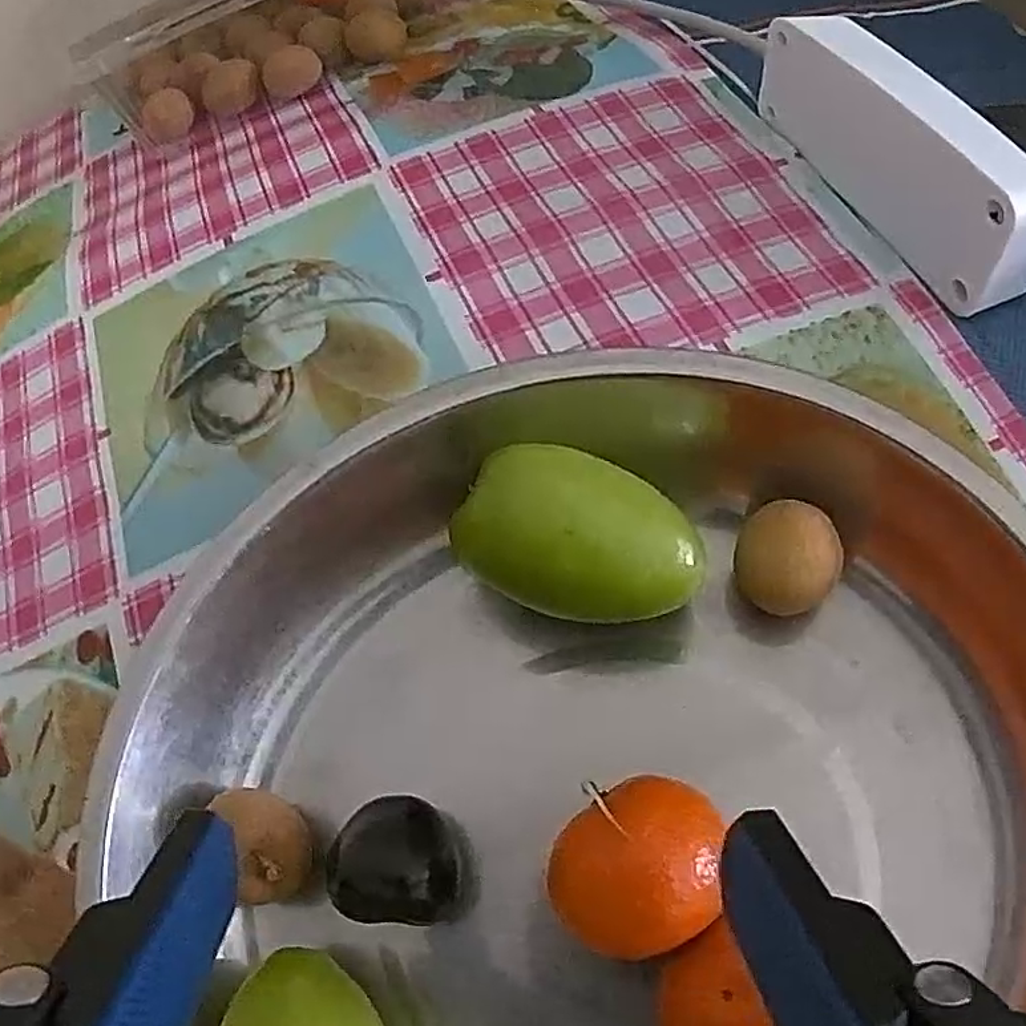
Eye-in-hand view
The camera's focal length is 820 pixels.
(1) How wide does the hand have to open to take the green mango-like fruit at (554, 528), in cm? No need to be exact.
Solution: roughly 3 centimeters
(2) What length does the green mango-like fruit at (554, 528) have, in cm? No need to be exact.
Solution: Probably 5 centimeters.
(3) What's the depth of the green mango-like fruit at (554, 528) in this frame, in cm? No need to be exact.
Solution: It's roughly 17 centimeters from the lens.
